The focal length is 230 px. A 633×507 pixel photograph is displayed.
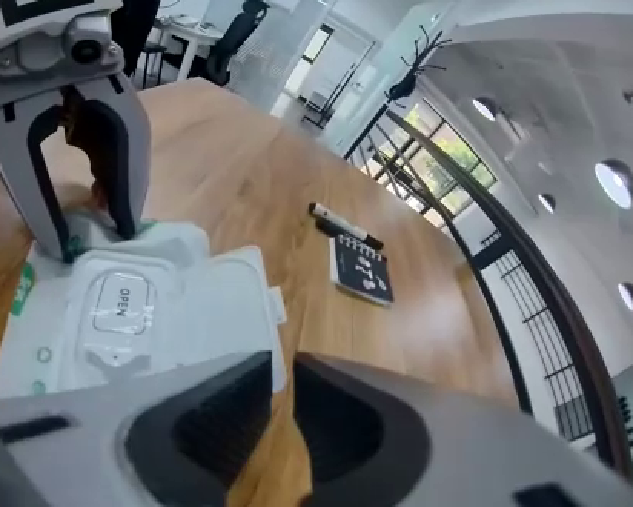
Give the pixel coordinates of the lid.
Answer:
[215,297]

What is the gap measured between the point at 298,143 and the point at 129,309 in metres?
0.502

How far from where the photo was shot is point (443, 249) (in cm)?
65.2

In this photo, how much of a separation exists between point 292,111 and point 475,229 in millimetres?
6375

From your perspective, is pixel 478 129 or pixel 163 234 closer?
pixel 163 234

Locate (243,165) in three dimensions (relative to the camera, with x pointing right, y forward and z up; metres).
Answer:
(-0.110, 0.328, 0.136)

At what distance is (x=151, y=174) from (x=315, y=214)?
0.229 m

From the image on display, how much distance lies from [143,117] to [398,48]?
3.012m

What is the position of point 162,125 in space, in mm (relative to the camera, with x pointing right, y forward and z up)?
(-229, 273, 194)

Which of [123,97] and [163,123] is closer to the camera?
[123,97]

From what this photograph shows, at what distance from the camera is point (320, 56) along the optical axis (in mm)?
3718

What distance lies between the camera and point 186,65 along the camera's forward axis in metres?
1.165

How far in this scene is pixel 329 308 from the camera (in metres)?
0.257

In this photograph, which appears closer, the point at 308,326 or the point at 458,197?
the point at 308,326

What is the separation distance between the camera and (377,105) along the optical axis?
2.117 metres

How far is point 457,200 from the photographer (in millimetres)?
6389

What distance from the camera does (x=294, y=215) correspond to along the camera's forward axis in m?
0.323

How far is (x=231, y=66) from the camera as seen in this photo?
1892mm
